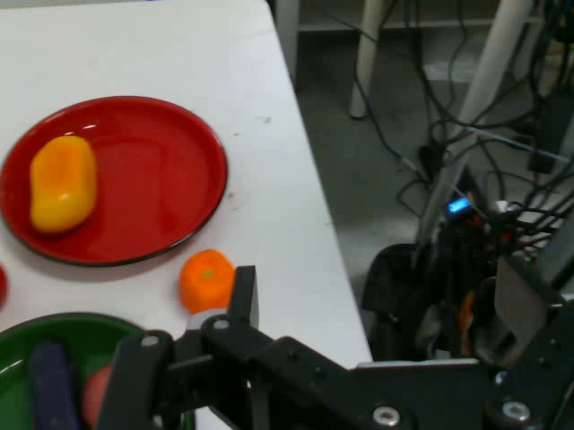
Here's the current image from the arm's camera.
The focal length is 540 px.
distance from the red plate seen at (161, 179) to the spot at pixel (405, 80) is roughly 129.4 centimetres
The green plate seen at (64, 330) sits 49.3 centimetres from the camera.
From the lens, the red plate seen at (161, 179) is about 63.4 centimetres away.
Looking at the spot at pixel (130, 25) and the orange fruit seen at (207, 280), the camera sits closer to the orange fruit seen at (207, 280).
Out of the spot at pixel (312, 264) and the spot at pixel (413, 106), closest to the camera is the spot at pixel (312, 264).
